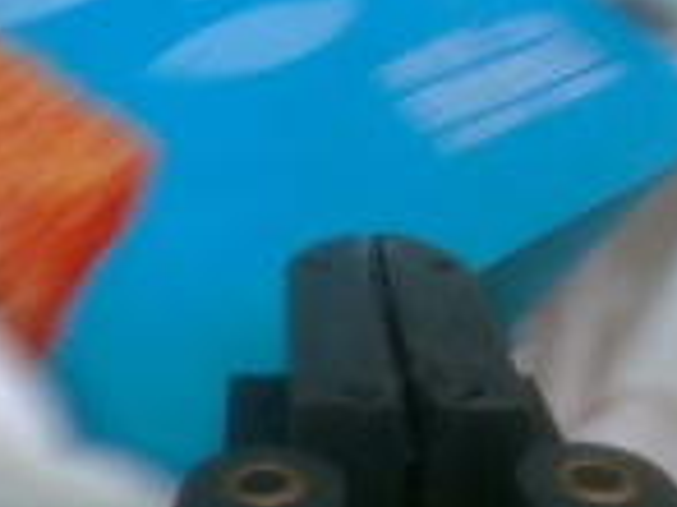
Say whether point <11, 205> is located less than 50 mm from the camera that shot this. Format: JSON
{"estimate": false}
Kindly provide the distance between the package near <315, 43> and point <140, 324>. Report lengths in millimetres. Format: JSON
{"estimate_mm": 50}
What's the z-distance of point <379, 463> from the camera in millimetres? Format: JSON
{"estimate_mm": 77}
Point <306, 490> vs point <264, 241>: is the first one farther from the camera? Format: JSON
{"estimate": false}
